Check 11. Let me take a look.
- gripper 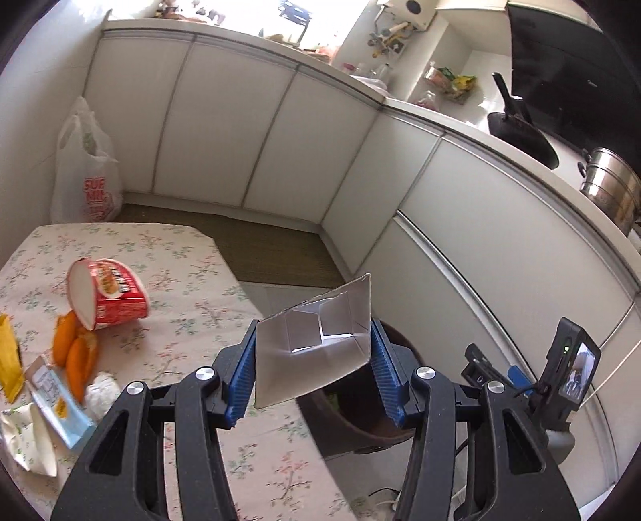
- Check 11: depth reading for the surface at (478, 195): 53 cm.
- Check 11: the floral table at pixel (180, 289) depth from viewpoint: 37 cm.
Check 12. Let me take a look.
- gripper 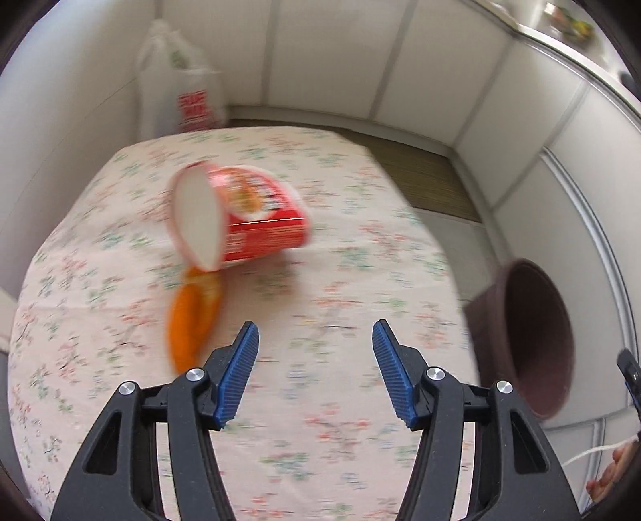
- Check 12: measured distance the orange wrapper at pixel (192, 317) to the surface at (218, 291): 4 cm.
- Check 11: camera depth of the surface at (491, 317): 48 cm.
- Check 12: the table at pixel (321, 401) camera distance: 19 cm.
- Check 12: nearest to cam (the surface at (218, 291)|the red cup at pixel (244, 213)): The red cup at pixel (244, 213).
